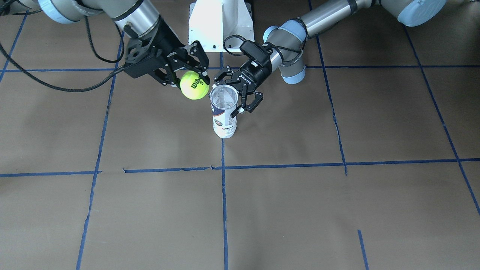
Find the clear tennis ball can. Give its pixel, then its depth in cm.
(224, 98), 77.2 cm
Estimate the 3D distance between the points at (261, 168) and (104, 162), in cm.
50.1
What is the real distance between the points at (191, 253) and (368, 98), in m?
0.816
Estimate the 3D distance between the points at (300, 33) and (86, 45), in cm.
82.7
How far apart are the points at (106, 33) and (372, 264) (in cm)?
123.3
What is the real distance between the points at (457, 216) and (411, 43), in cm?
70.1
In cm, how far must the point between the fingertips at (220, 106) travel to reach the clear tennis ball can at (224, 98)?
6.0
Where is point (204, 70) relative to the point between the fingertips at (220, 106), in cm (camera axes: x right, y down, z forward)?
-2.8, -6.8, -12.6
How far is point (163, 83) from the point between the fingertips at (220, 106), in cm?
17.3
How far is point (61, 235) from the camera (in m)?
0.728
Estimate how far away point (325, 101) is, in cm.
96.1
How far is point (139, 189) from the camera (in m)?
0.794
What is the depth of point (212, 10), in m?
0.941
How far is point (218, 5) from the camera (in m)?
0.908
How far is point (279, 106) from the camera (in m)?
0.935
